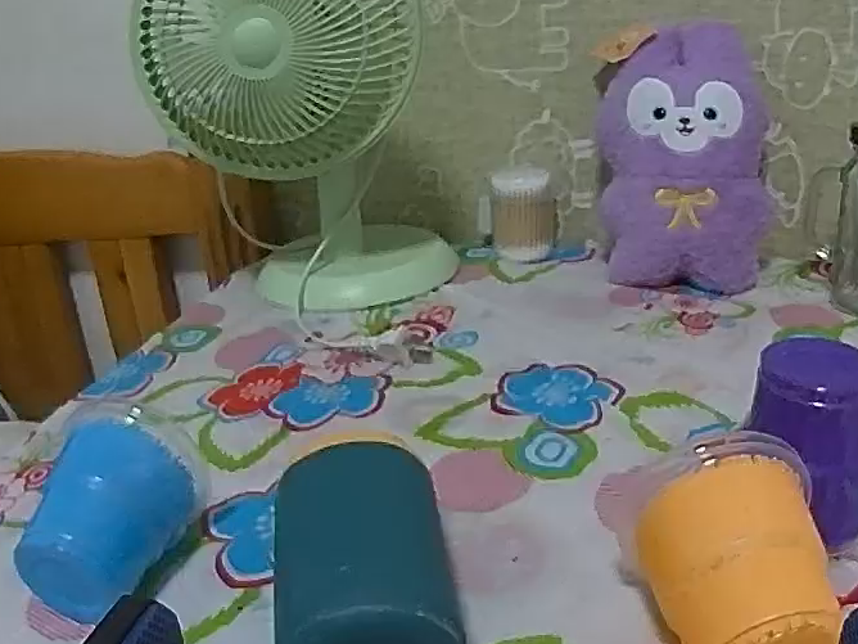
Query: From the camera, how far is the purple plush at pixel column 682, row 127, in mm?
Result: 577 mm, roughly.
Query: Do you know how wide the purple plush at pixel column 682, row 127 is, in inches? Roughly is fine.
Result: Around 5 in, I'd say.
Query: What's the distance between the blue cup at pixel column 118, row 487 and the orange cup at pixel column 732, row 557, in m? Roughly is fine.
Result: Around 0.24 m.
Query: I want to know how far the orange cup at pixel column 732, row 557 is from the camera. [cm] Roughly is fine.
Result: About 24 cm from the camera.
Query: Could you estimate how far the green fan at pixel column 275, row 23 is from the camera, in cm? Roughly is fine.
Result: Approximately 47 cm.
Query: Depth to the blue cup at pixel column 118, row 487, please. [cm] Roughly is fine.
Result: Maybe 30 cm.
